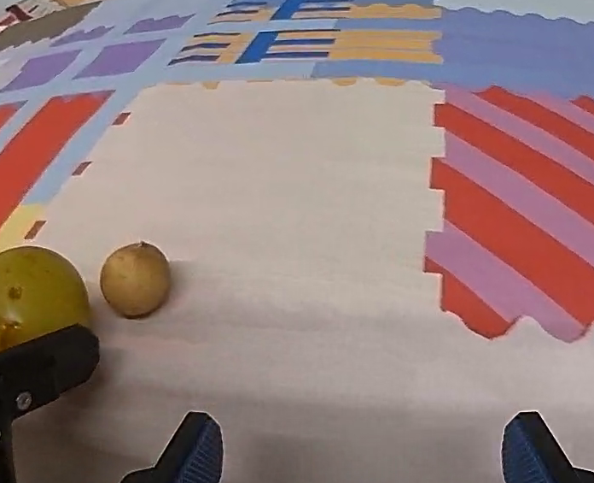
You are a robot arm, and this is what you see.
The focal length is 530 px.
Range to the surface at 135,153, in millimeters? 277 millimeters
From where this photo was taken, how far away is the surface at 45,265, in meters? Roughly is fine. 0.16 meters
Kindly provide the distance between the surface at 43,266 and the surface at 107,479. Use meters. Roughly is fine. 0.07 meters
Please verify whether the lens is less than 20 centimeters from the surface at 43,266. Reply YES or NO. YES
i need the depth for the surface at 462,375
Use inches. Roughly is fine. 6 inches
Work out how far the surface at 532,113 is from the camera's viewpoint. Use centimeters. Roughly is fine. 26 centimeters
